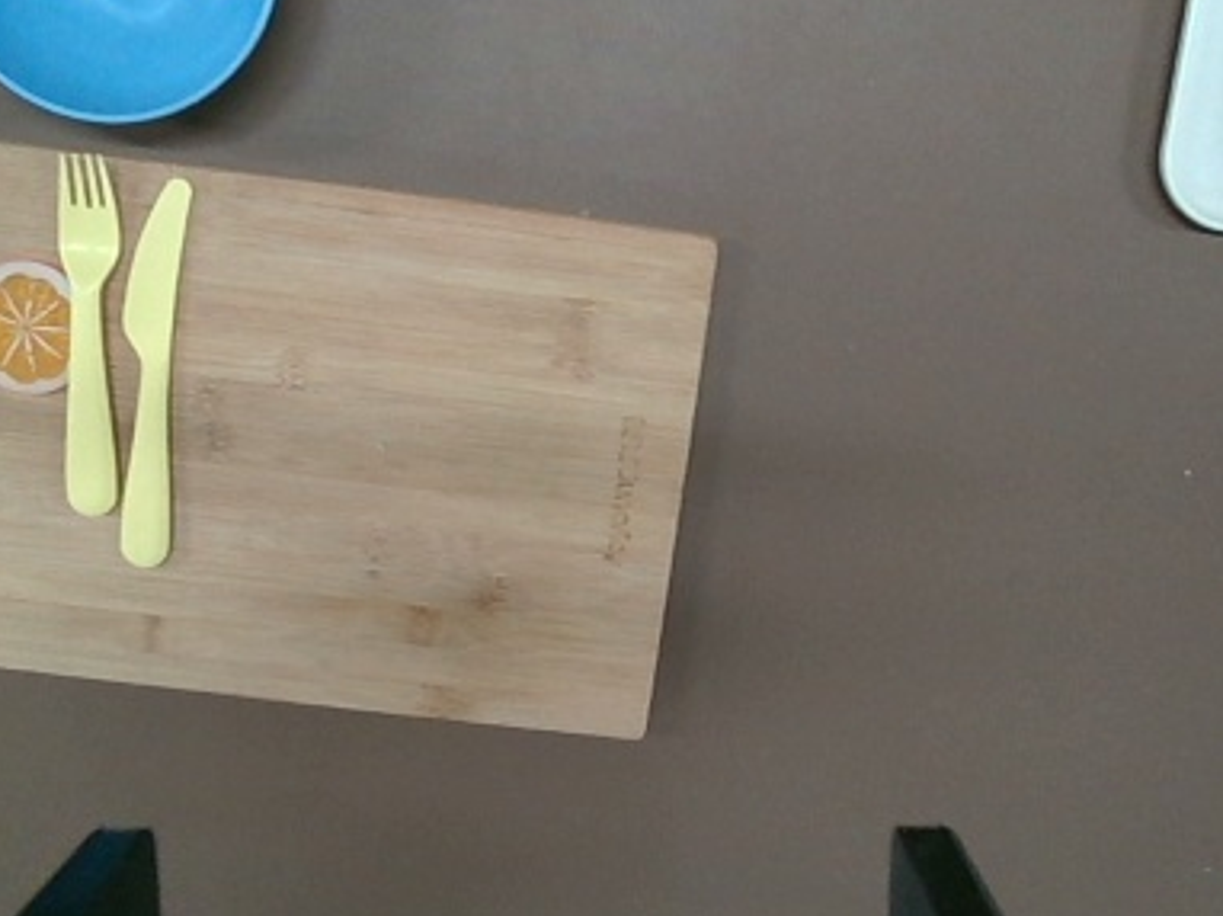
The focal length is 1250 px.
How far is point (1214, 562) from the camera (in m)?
0.590
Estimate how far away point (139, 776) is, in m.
0.589
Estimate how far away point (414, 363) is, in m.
0.548
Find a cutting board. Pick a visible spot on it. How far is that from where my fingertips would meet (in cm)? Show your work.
Where the fingertips would meet: pixel (528, 853), depth ≈ 16.4 cm
Cutting board: pixel (437, 405), depth ≈ 55.1 cm
Forward = object depth − fingertip depth = 55.1 − 16.4 = 38.7 cm
Right of the fingertips ≈ -6.5 cm
Down from the fingertips ≈ -5.3 cm
Distance = √(forward² + right² + down²) = √(38.7² + (-6.5)² + (-5.3)²) = 39.6 cm
